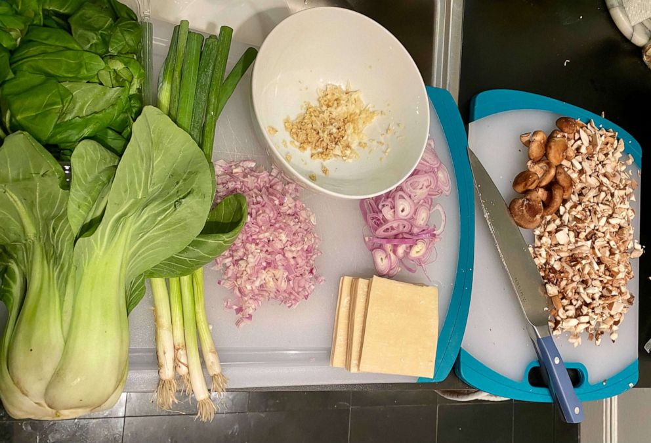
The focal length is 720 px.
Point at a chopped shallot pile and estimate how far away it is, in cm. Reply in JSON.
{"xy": [267, 240], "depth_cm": 66.8}
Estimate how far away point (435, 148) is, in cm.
78.4
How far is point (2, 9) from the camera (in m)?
0.527
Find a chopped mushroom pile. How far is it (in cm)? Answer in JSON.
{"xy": [580, 225], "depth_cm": 81.1}
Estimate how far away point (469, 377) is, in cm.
75.8
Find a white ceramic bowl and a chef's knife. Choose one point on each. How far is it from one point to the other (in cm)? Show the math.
White ceramic bowl: pixel (342, 65), depth ≈ 72.0 cm
Chef's knife: pixel (527, 289), depth ≈ 78.6 cm
Gap across the image ≈ 30.8 cm
Depth gap = 78.6 - 72.0 = 6.6 cm
Straight-line distance = √(gap across the image² + depth gap²) = √(30.8² + 6.6²) = 31.5 cm
